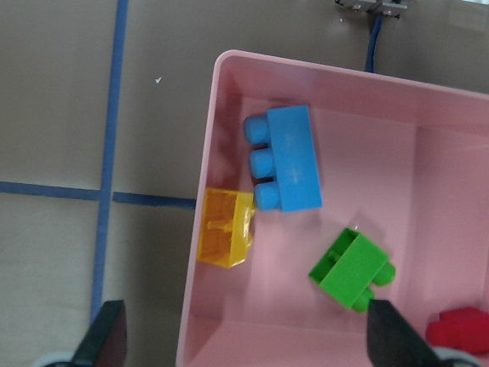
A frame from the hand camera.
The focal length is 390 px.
> What would the blue block @ (287,162) measure tip to tip (centimeters)? No need to be exact. Return JSON.
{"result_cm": 9}
> Tell me the width of the blue block @ (287,162) in the real world. I need it in centimeters. No need to be exact. Return JSON.
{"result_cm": 6}
> Estimate how far the green studded plastic brick @ (353,264) lies from the blue block @ (287,162) in the physical scene. I need it in centimeters. No need to be exact. Return JSON.
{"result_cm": 11}
> how far away is the red block @ (461,329) from the camera in this shot
I need it in centimeters. No need to be exact. Return JSON.
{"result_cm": 38}
